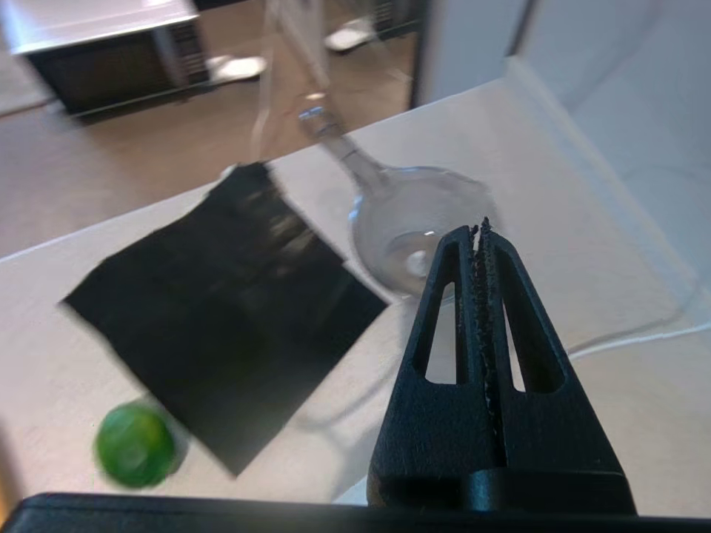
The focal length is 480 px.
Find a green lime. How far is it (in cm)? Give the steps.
Position in the image: (135, 445)
Opposite edges: (115, 407), (152, 484)
Span in the image = √((152 − 115)² + (484 − 407)²) = 85 px
True span ≈ 7.8 cm
Distance = focal length × true span ÷ span in the image = 480 × 7.8 ÷ 85 = 44.0 cm
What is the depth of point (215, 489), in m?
0.47
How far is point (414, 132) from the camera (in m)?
0.68
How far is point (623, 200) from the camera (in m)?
0.66
